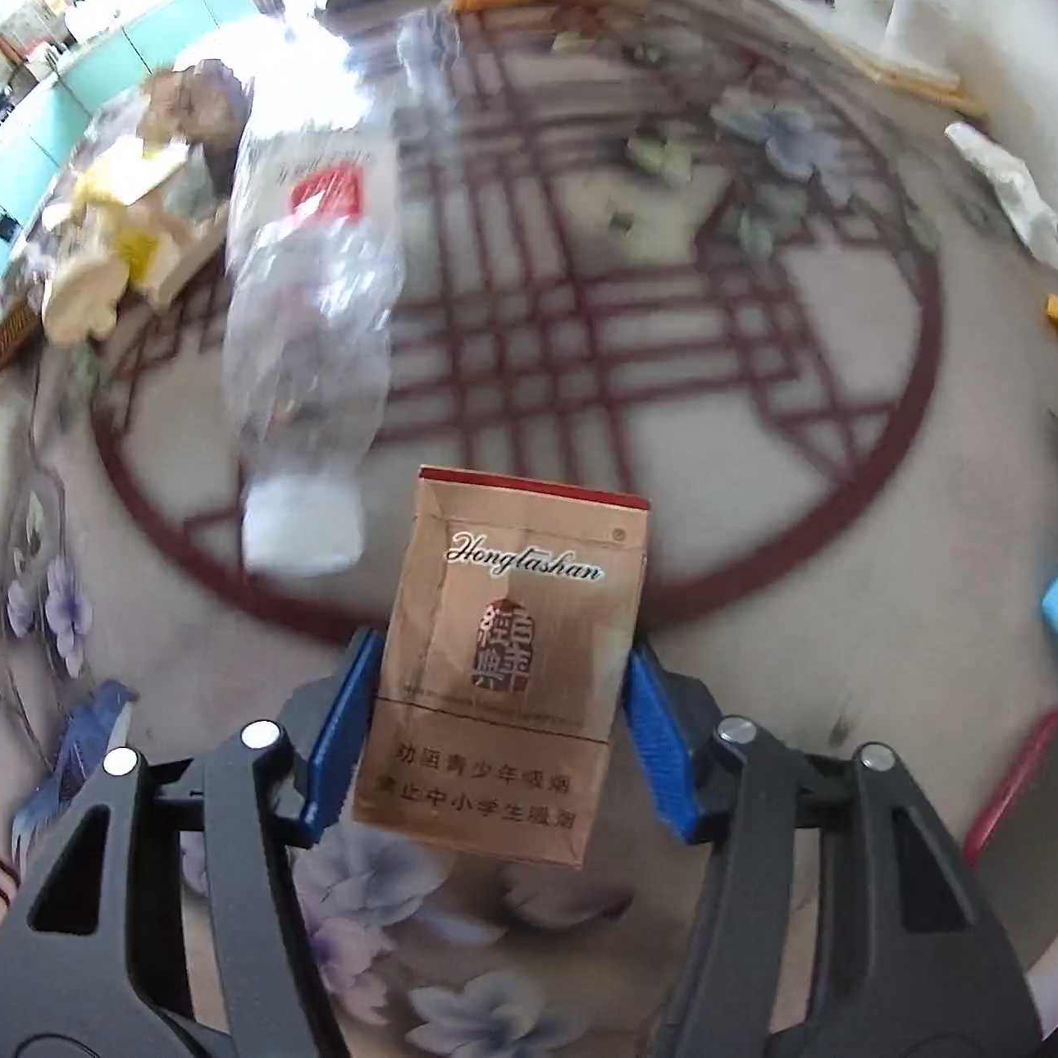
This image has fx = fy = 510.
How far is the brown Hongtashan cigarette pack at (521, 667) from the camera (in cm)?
11.4
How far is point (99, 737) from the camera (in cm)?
13.9
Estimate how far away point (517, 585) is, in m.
0.111
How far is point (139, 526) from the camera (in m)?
0.157
